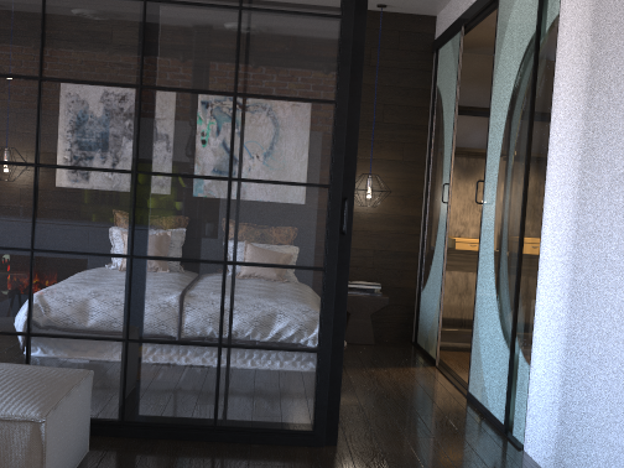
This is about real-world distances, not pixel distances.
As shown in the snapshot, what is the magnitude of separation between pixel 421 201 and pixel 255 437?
15.0 ft

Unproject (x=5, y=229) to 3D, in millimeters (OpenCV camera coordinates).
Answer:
(-1344, -16, 4913)

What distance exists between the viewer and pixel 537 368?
5.03 metres

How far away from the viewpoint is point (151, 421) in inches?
195

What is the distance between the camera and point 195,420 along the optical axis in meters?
4.97

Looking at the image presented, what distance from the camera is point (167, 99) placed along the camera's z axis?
492cm

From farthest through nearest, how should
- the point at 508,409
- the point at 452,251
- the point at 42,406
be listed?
the point at 452,251 > the point at 508,409 > the point at 42,406

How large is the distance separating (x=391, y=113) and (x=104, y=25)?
15.0 ft

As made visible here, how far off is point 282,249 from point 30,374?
1.29 meters

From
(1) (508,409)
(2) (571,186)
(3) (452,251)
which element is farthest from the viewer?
(3) (452,251)

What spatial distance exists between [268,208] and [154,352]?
0.82 m

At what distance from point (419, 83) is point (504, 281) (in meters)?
3.70

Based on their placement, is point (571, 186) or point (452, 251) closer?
point (571, 186)

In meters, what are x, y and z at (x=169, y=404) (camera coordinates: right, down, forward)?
(-0.64, 0.77, 4.97)

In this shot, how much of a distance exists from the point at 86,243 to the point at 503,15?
113 inches

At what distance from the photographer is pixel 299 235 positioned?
16.3 ft

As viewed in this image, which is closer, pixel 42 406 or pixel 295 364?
pixel 42 406

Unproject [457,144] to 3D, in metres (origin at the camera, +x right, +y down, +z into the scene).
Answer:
(1.22, -0.75, 9.22)

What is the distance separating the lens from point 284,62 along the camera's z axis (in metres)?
4.94

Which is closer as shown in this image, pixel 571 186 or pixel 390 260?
pixel 571 186

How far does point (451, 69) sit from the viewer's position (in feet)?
26.7

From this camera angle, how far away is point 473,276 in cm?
924

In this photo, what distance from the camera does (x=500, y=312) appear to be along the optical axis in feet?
19.2
